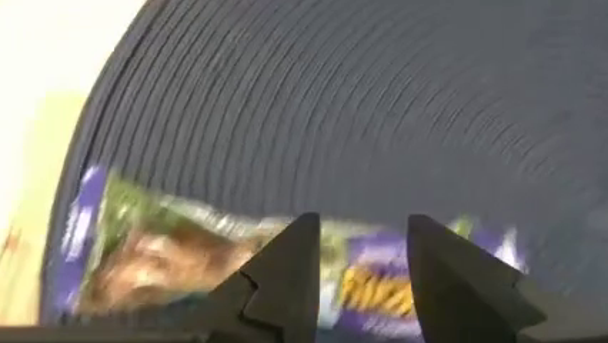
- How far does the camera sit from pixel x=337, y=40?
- 0.178m
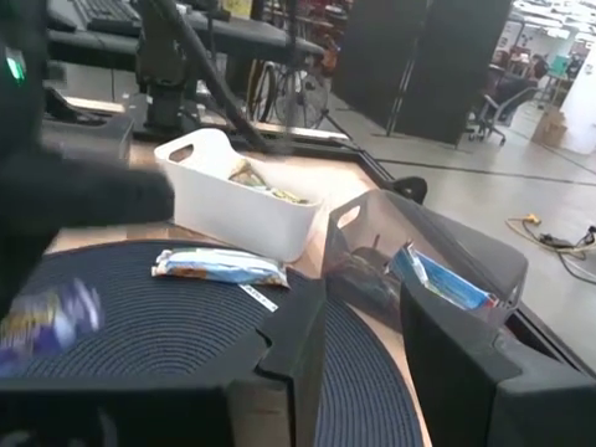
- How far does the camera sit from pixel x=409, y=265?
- 0.403m
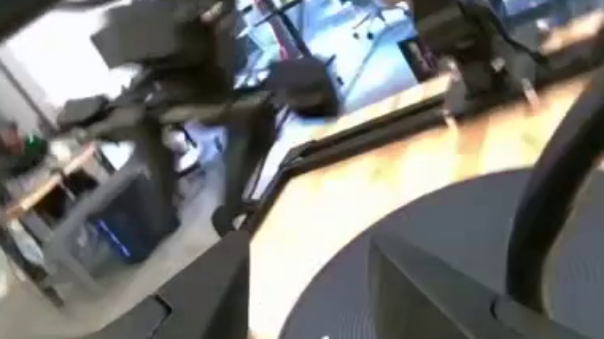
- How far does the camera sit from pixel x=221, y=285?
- 0.078m
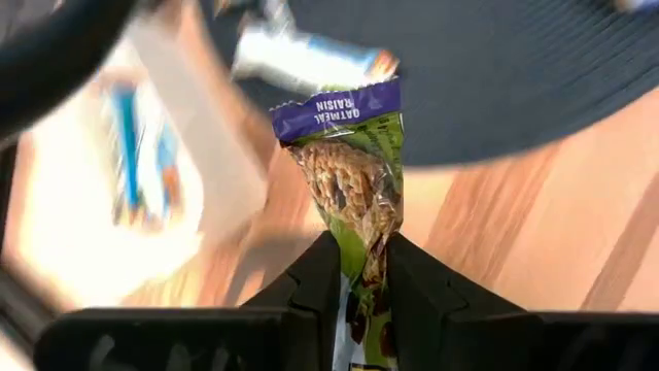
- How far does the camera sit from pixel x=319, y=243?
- 0.093m
